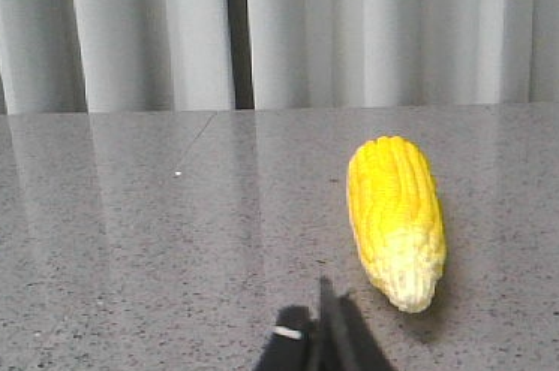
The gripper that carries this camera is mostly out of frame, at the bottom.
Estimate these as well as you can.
Please say if the corn near <396, 217> is on the left or right of the tool.
(A) left
(B) right
Answer: B
How much more must the gripper move forward for its fingers to be level with the corn near <396, 217>?
(A) 22.7 cm
(B) 32.5 cm
Answer: A
